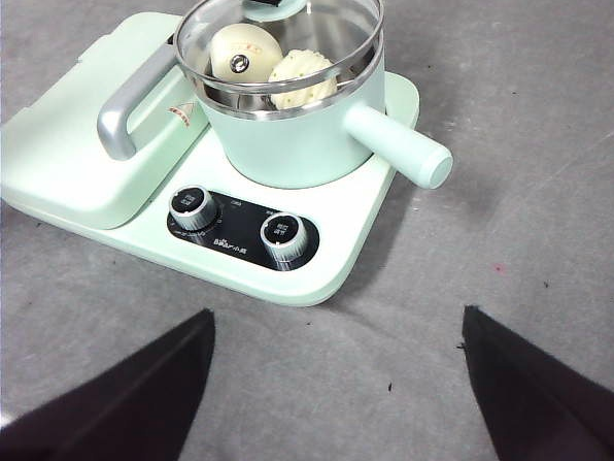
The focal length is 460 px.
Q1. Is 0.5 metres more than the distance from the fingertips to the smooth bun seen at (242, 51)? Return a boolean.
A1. True

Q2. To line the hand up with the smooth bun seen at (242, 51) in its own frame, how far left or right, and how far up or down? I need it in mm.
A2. Left by 76 millimetres, up by 57 millimetres.

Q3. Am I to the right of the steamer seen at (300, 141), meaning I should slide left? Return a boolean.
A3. True

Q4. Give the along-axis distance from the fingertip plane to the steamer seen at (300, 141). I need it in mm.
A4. Approximately 235 millimetres.

